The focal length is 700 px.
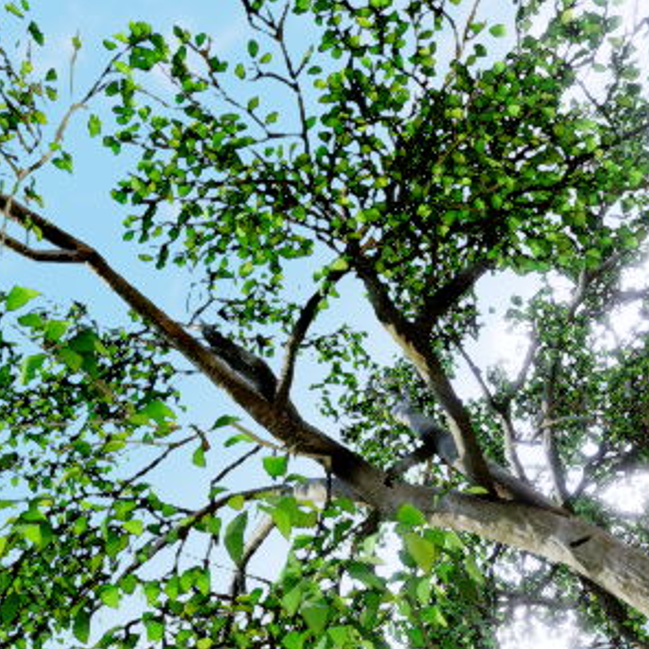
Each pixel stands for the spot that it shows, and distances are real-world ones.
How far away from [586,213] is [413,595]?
4064mm

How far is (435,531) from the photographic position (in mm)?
2329

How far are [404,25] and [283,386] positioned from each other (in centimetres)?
396

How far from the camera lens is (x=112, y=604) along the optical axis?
3223 millimetres

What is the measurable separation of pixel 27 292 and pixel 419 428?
20.9ft

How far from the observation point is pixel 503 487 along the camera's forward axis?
6.57 m

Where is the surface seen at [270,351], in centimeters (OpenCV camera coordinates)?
(-83, 35, 1053)

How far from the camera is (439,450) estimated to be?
297 inches

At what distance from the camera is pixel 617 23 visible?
576cm

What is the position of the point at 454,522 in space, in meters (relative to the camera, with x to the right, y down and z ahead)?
(1.08, 1.65, 6.40)

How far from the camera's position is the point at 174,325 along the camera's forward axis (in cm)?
704

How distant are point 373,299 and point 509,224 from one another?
1.32 metres

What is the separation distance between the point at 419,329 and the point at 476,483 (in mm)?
1359

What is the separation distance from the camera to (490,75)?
5.84 metres

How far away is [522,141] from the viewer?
5.92 metres

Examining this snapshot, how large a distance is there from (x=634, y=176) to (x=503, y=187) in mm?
950

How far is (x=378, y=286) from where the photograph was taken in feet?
21.0

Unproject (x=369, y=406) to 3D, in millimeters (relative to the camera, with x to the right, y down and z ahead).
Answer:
(938, 1731, 16241)
